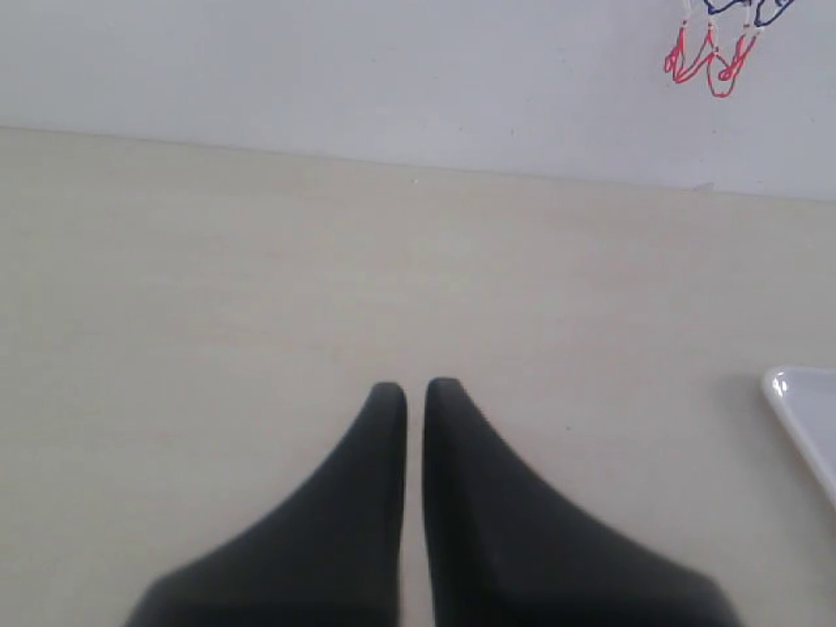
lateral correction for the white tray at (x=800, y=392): Right
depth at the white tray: 0.425 m
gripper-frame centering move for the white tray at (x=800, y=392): 0.250 m right, 0.144 m down
